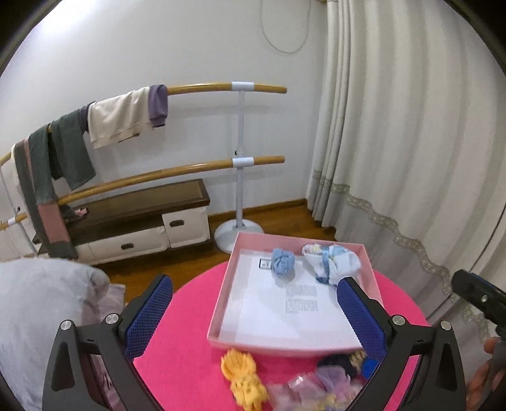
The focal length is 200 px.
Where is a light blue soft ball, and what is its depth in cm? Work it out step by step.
Position in the image: (283, 262)
Edges: (280, 277), (284, 250)
Apparent size = √((284 − 280)² + (277 − 250)²) = 27 px
Real size ≈ 5.2 cm
Depth = focal length × real size / apparent size = 200 × 5.2 / 27 = 38.5 cm
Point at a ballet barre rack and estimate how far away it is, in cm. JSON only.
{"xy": [241, 161], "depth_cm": 113.1}
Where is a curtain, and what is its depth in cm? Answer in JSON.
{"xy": [394, 142], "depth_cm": 85.0}
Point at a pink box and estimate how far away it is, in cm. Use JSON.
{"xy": [221, 303], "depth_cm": 27.8}
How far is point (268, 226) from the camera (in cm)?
173.3
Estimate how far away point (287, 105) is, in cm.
137.0
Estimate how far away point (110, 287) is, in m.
0.50
